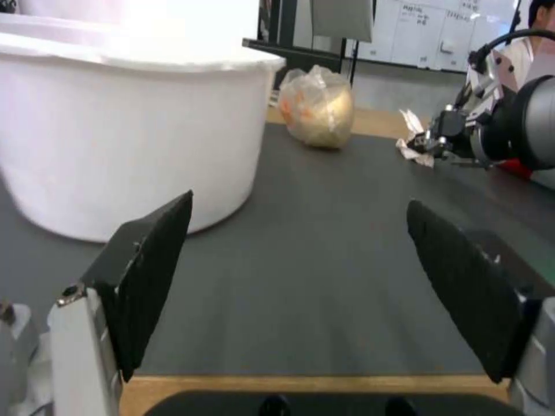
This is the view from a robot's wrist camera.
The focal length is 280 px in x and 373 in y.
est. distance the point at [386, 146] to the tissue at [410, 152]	4 centimeters
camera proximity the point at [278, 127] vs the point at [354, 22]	the point at [278, 127]
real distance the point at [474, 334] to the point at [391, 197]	21 centimeters
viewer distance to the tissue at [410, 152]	40 centimeters
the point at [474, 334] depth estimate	9 centimeters
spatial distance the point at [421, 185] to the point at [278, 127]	22 centimeters
